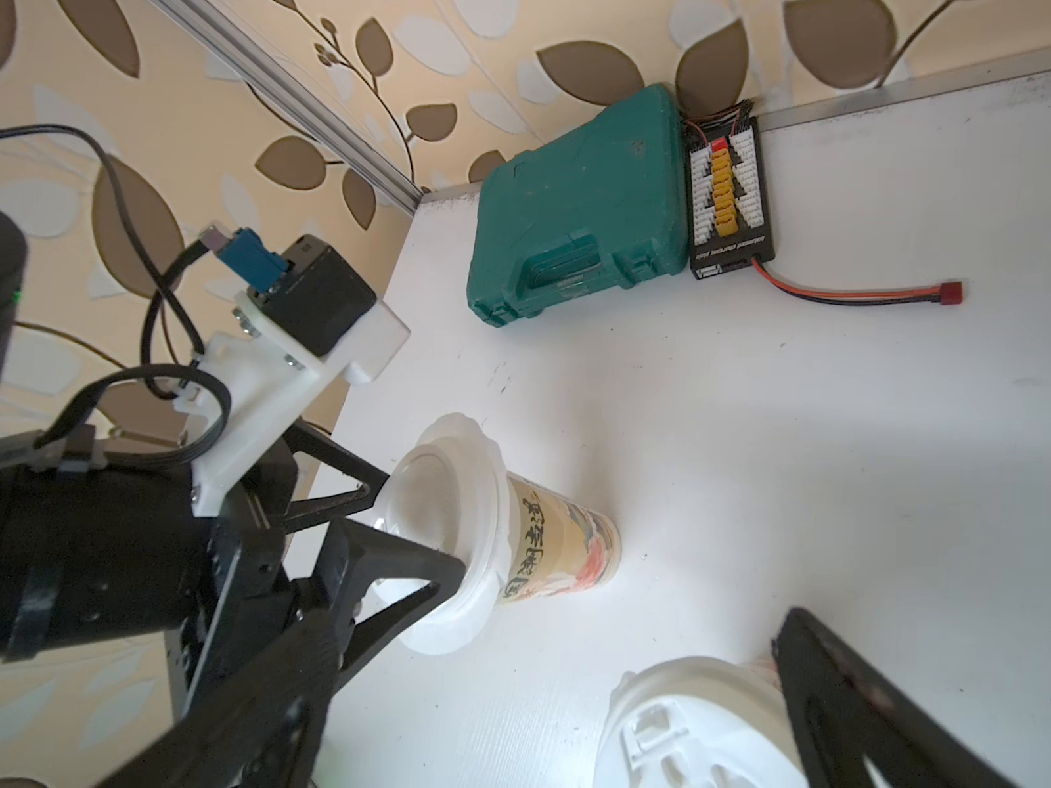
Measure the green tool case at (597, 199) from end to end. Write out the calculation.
Physical size: about 24.3 cm
Endpoints: (476, 235), (686, 173)
Size in the image = sqrt((686 - 476)^2 + (235 - 173)^2) = 219 px
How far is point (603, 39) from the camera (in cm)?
42.6
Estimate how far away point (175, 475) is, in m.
0.159
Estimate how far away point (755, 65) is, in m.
0.402
